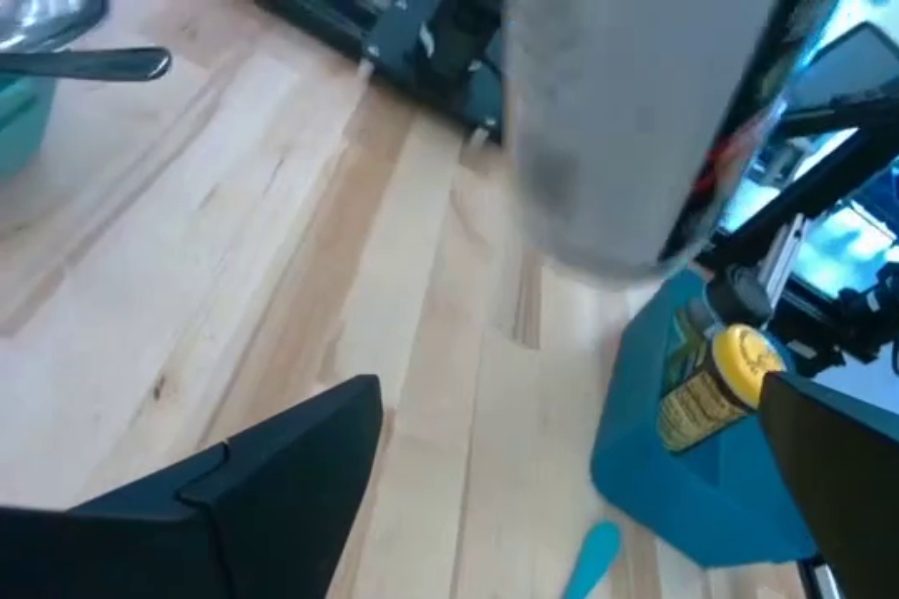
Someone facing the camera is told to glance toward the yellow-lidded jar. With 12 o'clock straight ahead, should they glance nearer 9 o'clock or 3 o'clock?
9 o'clock
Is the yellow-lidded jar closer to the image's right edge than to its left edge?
yes
